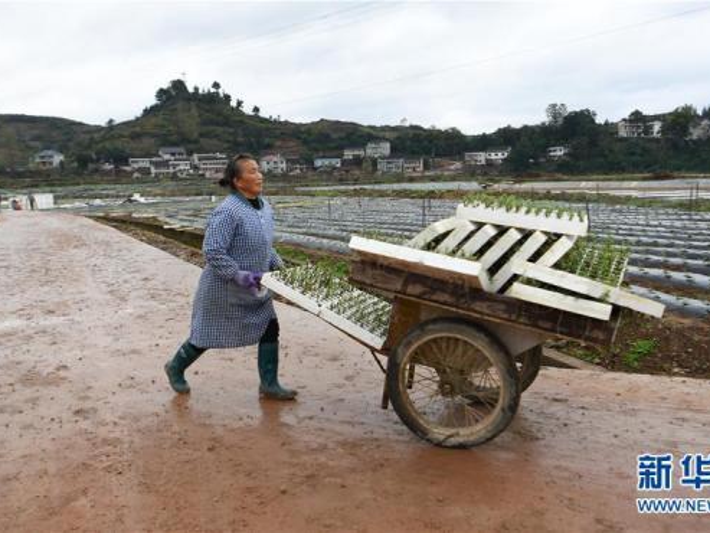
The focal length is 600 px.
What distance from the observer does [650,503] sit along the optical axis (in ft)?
9.88

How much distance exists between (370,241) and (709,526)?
84.1 inches

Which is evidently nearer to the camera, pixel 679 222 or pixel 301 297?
pixel 301 297

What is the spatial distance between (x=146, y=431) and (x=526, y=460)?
241cm

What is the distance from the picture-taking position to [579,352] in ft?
19.0

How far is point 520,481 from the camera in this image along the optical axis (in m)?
3.22

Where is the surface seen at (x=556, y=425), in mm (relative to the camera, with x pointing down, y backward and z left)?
(1049, -3973, -1329)

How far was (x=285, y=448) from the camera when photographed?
368cm

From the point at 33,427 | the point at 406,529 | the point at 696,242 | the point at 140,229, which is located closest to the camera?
the point at 406,529

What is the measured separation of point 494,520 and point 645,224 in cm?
1467

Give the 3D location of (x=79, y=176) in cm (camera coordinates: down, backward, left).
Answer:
(-1183, -7935, 3618)

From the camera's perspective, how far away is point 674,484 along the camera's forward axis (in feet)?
10.5

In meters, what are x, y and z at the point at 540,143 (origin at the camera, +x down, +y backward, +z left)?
(-13.93, -68.23, -21.02)

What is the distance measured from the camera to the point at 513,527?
9.15 feet

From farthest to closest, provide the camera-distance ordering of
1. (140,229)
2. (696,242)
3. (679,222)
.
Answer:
1. (140,229)
2. (679,222)
3. (696,242)

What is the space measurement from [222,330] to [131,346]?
234 centimetres

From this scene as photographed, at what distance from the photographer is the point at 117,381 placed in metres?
5.01

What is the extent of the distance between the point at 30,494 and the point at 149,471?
59cm

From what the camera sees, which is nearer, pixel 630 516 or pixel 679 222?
pixel 630 516

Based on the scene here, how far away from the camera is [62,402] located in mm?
4522

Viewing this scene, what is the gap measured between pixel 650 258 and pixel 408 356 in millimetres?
8602

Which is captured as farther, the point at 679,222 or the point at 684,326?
the point at 679,222

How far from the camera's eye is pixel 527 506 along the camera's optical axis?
2977 millimetres
